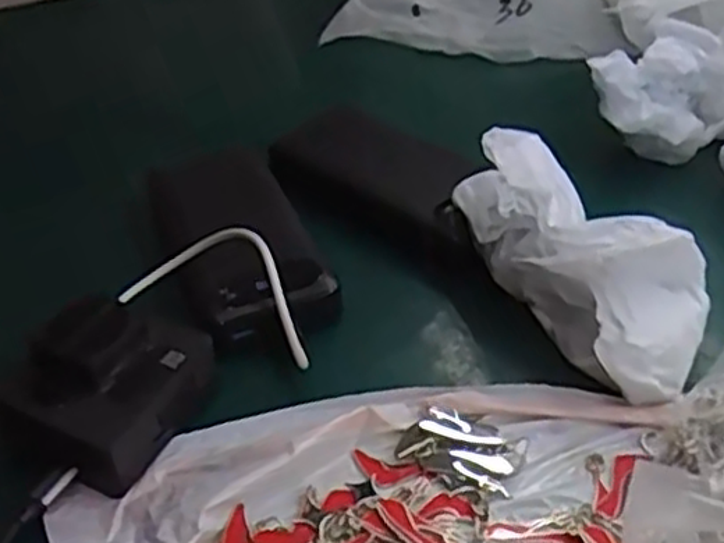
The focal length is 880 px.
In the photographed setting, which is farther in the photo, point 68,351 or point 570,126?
point 570,126

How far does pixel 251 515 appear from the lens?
14.29 inches

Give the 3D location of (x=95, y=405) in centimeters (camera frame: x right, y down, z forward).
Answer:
(-11.3, 5.7, 37.0)

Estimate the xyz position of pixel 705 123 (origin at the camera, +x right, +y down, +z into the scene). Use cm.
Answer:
(20.9, -9.0, 54.6)

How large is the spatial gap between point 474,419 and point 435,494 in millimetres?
44

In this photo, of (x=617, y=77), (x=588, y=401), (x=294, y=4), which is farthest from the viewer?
(x=294, y=4)

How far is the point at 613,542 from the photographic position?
34.5 centimetres

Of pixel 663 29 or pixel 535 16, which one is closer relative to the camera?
pixel 663 29

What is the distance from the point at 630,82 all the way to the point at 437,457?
0.268m

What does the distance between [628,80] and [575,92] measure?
14.9 cm

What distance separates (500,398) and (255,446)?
11.2cm

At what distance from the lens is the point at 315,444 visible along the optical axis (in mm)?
375

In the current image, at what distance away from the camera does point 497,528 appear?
35.4 cm

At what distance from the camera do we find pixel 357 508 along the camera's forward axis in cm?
35.7

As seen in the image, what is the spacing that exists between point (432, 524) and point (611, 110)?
282mm

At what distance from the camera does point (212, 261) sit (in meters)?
0.433

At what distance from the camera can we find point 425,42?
0.673 m

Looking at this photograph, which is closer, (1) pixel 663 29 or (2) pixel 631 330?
(2) pixel 631 330

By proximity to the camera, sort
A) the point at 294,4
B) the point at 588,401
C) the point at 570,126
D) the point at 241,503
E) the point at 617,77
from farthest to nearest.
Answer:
the point at 294,4 > the point at 570,126 > the point at 617,77 > the point at 588,401 > the point at 241,503

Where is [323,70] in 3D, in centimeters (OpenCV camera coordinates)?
(-3.2, -16.5, 72.5)

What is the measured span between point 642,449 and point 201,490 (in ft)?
0.608

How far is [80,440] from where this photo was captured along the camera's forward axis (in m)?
0.364

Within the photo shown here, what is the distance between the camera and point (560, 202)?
41.6 centimetres
